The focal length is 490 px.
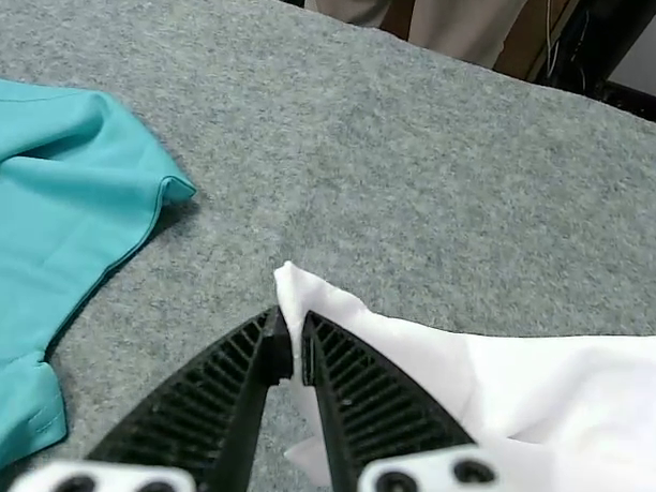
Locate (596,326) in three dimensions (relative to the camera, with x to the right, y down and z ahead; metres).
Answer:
(0.149, 0.044, 0.277)

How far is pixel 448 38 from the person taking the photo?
66.0 cm

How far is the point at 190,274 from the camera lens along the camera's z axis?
0.271 metres

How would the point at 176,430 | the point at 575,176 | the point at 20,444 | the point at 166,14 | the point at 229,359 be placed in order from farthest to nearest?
the point at 166,14 → the point at 575,176 → the point at 20,444 → the point at 229,359 → the point at 176,430

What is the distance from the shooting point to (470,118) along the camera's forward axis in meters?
0.359

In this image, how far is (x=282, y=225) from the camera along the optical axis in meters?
0.294

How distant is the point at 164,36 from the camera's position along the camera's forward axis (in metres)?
0.379

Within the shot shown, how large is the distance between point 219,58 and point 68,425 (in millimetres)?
272

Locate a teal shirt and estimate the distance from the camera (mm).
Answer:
[58, 192], 276 mm

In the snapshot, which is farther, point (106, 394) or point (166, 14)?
point (166, 14)

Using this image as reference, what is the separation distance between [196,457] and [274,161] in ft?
0.842

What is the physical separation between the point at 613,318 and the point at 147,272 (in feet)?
0.861

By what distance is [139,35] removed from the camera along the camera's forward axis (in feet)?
1.237

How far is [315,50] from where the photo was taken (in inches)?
15.17

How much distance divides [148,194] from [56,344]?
3.55 inches

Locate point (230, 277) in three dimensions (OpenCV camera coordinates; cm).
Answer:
(-5.5, 1.8, 27.3)

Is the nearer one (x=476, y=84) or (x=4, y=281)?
(x=4, y=281)

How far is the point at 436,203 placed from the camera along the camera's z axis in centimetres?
31.4
